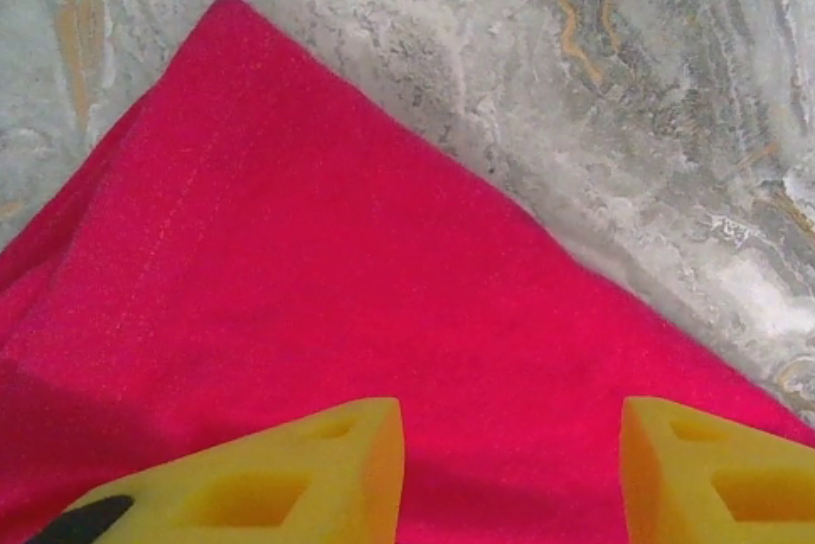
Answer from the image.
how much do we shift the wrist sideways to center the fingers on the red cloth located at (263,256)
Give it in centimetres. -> 5.6 left
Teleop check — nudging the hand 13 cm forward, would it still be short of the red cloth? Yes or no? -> no
